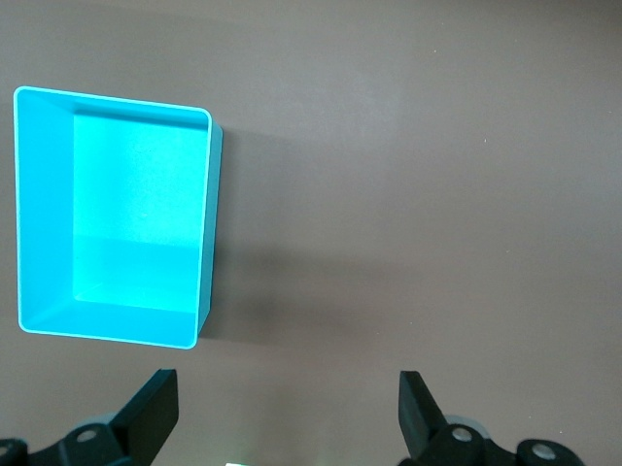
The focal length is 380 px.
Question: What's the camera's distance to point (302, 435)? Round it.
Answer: 65 cm

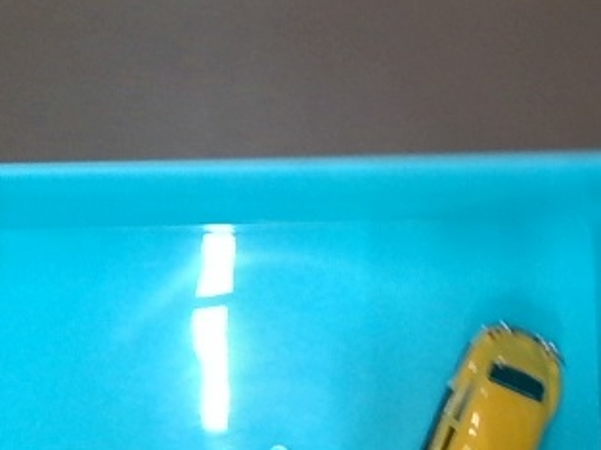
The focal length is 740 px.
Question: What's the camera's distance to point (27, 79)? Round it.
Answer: 37 cm

